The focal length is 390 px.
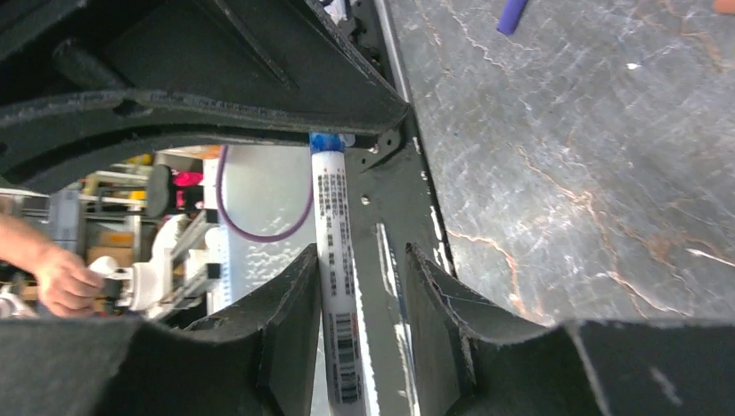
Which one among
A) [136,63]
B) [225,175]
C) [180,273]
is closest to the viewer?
[136,63]

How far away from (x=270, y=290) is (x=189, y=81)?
0.07 meters

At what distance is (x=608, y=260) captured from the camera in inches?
8.80

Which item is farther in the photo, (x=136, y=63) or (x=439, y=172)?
(x=439, y=172)

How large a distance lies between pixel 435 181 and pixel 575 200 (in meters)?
0.12

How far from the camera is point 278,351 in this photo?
0.216 ft

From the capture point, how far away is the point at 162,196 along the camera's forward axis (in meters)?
2.21

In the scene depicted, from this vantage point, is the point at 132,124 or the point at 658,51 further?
the point at 658,51

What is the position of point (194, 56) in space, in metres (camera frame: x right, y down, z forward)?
(-0.052, -0.045, 0.115)

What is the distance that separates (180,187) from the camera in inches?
92.98

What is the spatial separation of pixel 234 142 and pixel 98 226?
382.6cm

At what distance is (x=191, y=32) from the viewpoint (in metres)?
0.12

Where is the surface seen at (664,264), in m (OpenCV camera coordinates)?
(0.159, 0.030, 0.203)

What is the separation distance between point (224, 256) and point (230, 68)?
0.63m

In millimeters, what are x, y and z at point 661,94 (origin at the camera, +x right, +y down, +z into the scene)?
(163, -63, 211)

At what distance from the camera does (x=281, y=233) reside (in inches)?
19.50

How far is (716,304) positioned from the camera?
0.19 metres

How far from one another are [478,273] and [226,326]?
248 mm

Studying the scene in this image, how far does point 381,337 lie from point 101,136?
0.979 feet

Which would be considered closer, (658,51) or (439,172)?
(658,51)

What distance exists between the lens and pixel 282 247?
1.728ft

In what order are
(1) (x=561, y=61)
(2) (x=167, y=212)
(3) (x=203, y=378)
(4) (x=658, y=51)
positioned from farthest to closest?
(2) (x=167, y=212) > (1) (x=561, y=61) > (4) (x=658, y=51) > (3) (x=203, y=378)

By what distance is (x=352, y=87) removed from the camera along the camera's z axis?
130 mm
